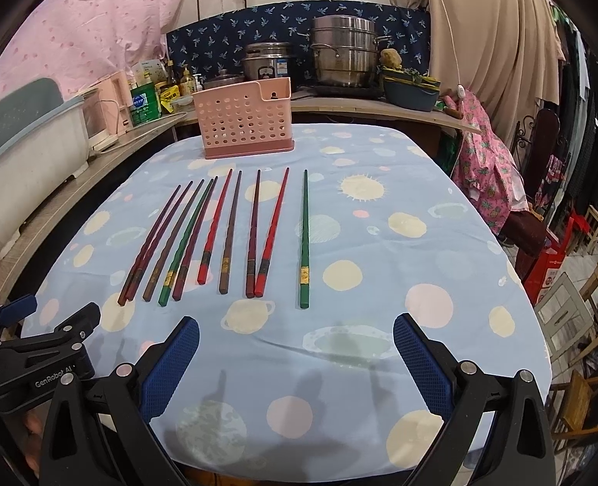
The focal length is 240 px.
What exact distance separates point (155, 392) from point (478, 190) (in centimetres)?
107.6

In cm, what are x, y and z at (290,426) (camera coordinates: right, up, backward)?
(-0.5, -11.7, -12.0)

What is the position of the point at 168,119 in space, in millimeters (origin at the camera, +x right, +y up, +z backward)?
(-424, 407, -626)

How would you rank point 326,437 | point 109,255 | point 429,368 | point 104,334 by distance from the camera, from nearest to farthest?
point 429,368, point 326,437, point 104,334, point 109,255

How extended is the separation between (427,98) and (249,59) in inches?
29.14

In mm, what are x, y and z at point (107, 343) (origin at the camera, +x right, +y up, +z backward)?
(-184, -94, -159)

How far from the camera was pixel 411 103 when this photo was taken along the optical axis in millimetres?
702

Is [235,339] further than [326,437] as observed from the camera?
Yes

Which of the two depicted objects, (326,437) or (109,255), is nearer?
(326,437)

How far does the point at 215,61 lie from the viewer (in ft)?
3.283

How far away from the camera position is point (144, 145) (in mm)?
532

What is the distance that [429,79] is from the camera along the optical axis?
0.615 m

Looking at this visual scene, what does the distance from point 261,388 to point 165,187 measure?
14.63 inches

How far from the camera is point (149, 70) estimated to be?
823 millimetres

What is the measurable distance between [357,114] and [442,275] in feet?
2.135

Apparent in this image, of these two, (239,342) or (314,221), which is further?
(314,221)

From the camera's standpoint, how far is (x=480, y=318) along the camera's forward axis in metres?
0.162

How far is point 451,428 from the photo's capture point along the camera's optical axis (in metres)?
0.039

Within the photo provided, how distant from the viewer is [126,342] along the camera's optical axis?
0.537ft

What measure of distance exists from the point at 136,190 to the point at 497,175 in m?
1.192

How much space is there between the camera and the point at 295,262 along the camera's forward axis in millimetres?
228

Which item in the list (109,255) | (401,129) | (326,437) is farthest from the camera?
(401,129)
